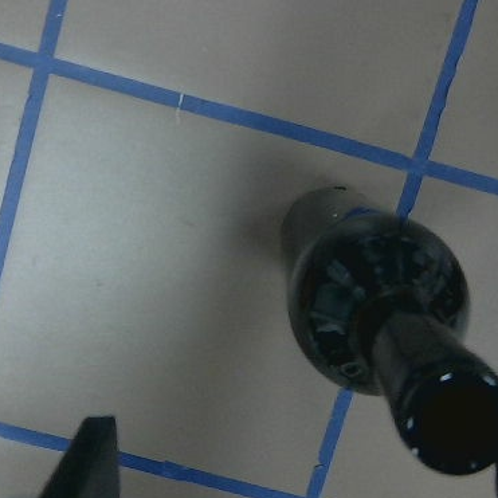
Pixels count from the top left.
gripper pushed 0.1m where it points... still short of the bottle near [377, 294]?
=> no
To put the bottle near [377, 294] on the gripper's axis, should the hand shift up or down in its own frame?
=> It's up in the gripper's frame.
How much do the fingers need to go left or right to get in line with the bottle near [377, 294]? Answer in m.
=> Should be 0.031m to the right.
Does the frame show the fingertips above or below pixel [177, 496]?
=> The fingertips appear above pixel [177, 496] in the frame.
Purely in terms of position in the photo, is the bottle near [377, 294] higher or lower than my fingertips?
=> The bottle near [377, 294] is higher in the photo.
